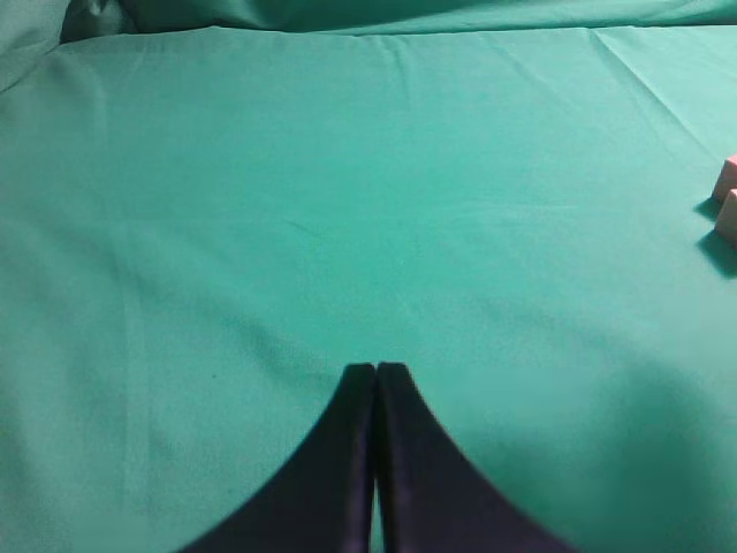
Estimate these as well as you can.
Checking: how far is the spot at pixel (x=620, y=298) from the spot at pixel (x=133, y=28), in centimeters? 61.2 cm
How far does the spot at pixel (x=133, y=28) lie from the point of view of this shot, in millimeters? 664 mm
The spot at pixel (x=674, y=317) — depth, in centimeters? 30.5 cm
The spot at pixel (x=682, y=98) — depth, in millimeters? 495 mm
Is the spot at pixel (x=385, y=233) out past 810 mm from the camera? No
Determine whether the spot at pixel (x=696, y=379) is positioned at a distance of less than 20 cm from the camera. No
